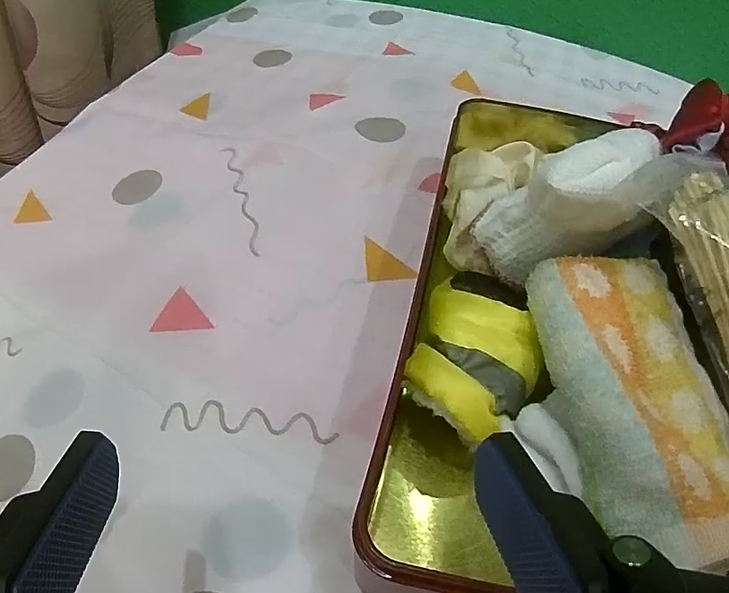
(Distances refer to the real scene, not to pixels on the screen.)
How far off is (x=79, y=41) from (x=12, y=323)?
0.993 feet

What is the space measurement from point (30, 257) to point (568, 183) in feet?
0.890

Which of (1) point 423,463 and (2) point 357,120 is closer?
(1) point 423,463

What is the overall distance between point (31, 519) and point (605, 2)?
516 mm

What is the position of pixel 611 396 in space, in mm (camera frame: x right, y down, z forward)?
(75, 30, 154)

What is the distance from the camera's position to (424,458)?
0.200 meters

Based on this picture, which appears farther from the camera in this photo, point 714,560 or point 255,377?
point 255,377

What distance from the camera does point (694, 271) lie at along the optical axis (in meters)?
0.166

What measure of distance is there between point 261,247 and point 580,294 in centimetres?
15.7

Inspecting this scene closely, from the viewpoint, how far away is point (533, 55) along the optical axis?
41.9cm

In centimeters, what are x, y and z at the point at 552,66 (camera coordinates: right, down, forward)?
(15.8, -18.5, 40.7)

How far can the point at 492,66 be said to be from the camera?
40.1 cm

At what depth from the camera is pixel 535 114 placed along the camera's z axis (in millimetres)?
275

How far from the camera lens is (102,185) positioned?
30.7cm

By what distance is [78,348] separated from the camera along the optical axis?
0.229 meters

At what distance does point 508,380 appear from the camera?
0.184 m

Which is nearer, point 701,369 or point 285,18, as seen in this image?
point 701,369
